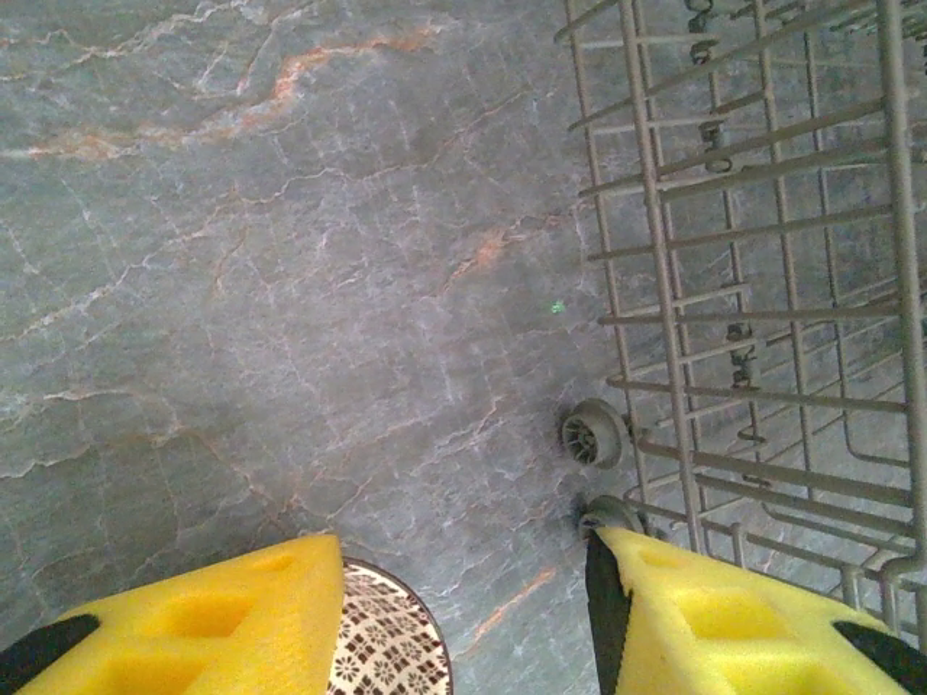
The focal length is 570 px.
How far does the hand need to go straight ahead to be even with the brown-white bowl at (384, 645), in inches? About 2.7 in
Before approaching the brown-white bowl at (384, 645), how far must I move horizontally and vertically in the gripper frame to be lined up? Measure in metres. Left by 0.028 m; down by 0.113 m
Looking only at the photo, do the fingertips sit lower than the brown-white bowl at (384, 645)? No
